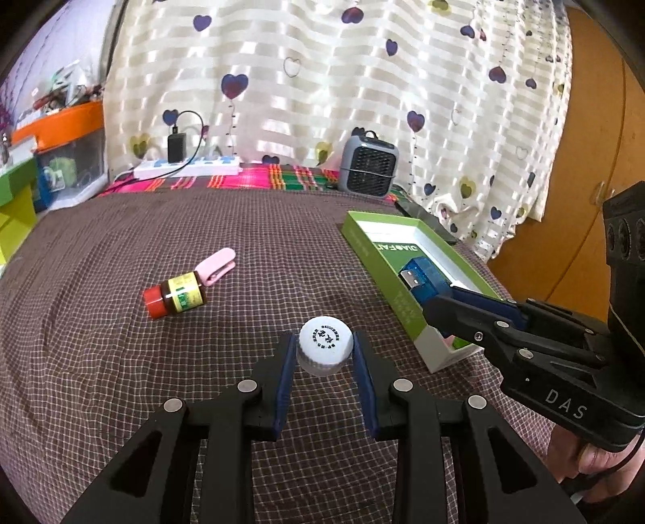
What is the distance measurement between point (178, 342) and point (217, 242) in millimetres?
145

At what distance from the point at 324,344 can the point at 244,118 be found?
563 millimetres

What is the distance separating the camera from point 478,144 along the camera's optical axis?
0.583 metres

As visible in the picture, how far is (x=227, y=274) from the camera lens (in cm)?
24.6

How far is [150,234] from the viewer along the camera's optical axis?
0.880 ft

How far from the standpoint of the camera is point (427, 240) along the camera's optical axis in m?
0.377

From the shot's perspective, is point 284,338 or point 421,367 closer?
point 284,338

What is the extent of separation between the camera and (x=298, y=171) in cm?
56.6

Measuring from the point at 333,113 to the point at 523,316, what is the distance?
0.576 metres

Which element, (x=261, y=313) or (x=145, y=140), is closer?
(x=261, y=313)

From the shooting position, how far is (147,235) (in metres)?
0.268

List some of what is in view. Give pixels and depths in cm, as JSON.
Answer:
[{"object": "small white-capped bottle", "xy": [325, 345], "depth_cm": 11.2}, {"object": "green box", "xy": [387, 278], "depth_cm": 26.0}]

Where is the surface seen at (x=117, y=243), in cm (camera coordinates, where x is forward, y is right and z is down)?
(24.1, -26.6, -3.9)

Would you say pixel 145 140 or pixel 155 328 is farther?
pixel 145 140

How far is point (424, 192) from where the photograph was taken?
705 mm

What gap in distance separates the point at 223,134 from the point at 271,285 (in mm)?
458

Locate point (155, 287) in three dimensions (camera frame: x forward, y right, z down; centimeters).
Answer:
(17.8, -14.1, 1.2)

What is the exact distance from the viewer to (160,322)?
0.182 metres
